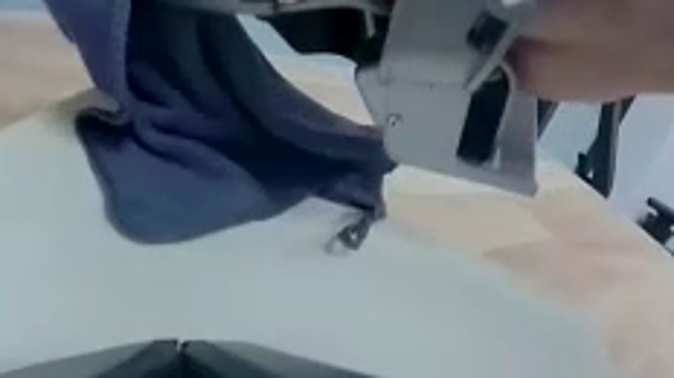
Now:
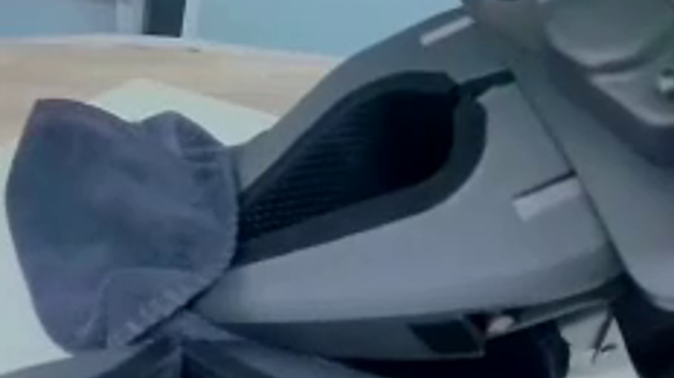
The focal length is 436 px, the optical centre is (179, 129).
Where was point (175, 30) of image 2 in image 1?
hidden
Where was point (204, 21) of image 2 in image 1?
hidden
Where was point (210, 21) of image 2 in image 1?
hidden
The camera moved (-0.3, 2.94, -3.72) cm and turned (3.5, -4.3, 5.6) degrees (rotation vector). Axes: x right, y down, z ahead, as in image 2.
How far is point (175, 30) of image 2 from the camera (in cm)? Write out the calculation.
In image 1: hidden, so can't triangulate
Depth: about 93.0 cm
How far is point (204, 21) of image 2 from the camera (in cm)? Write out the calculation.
In image 1: hidden, so can't triangulate
Depth: about 104.2 cm
